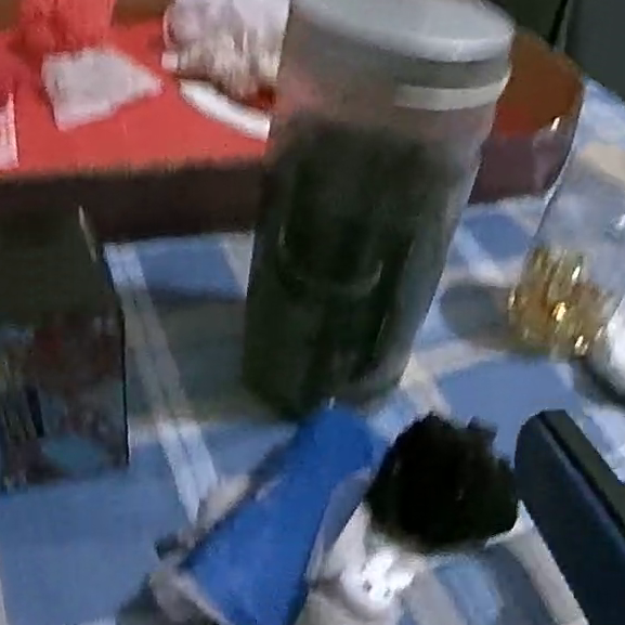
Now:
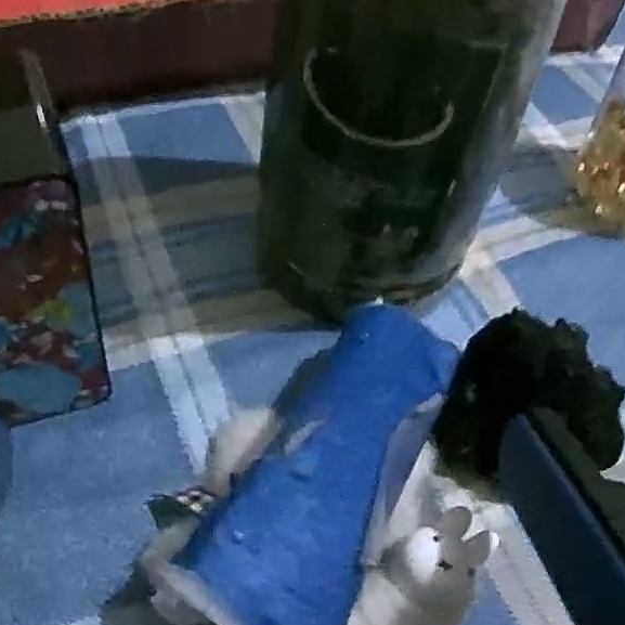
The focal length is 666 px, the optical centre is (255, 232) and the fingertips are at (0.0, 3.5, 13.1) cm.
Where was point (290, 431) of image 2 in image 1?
[259, 487]
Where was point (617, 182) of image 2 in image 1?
[541, 312]
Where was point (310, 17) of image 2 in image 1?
[284, 197]
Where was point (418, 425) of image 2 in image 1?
[353, 489]
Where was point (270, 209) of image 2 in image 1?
[252, 332]
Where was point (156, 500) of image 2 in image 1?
[161, 539]
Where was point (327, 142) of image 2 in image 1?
[294, 286]
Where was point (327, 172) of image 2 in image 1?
[293, 308]
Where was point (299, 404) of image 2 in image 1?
[267, 472]
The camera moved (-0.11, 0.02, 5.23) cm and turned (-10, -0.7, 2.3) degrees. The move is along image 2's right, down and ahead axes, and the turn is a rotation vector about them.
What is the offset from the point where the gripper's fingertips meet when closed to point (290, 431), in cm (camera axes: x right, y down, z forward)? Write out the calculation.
Match in image 1: (259, 487)
Lens distortion: too large to triangulate
Depth by eye ≈ 11.1 cm
Right of the camera = (x − centre x) × depth ÷ focal length = (290 − 255) × 11.1 ÷ 666 = 0.6 cm
Down from the camera = (y − centre y) × depth ÷ focal length = (431 − 232) × 11.1 ÷ 666 = 3.3 cm
Offset = (right, down, depth) − fingertips = (0.6, 3.3, 11.1) − (0.0, 3.5, 13.1) = (0.6, -0.2, -2.0) cm
Between the fingers? yes
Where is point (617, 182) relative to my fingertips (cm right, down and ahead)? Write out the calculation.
Match in image 1: (541, 312)
Lens distortion: too large to triangulate
Depth by eye ≈ 19.0 cm
Right of the camera ≈ 11.6 cm
Down from the camera ≈ -1.6 cm
Offset = (right, down, depth) − fingertips = (11.6, -1.6, 19.0) − (0.0, 3.5, 13.1) = (11.6, -5.1, 5.9) cm
Between the fingers? no
